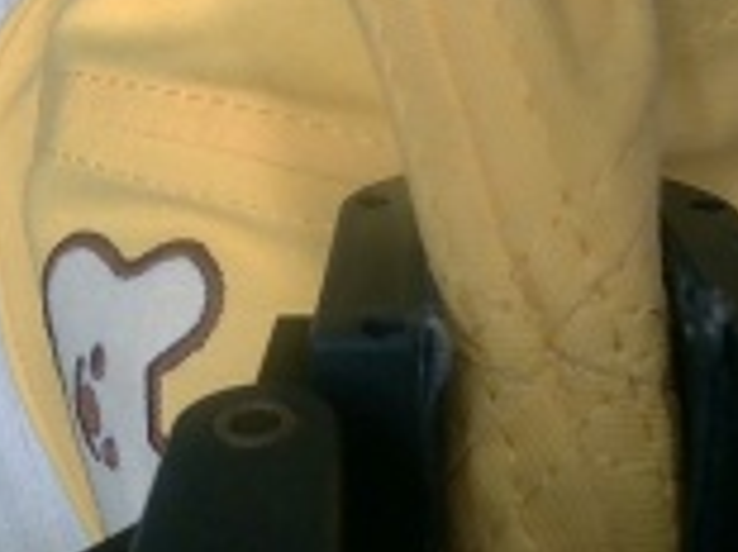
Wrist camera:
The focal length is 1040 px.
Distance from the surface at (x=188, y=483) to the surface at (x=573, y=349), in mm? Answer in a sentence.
The estimated distance from the surface at (x=188, y=483) to the surface at (x=573, y=349) is 34 mm.
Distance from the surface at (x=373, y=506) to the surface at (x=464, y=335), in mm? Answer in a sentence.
The estimated distance from the surface at (x=373, y=506) to the surface at (x=464, y=335) is 16 mm.
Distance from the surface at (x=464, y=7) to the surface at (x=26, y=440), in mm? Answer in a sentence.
The estimated distance from the surface at (x=464, y=7) to the surface at (x=26, y=440) is 191 mm.
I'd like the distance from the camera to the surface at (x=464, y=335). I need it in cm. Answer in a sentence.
Along the camera's viewing axis, the surface at (x=464, y=335) is 8.7 cm out.
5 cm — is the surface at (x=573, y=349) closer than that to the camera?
nope
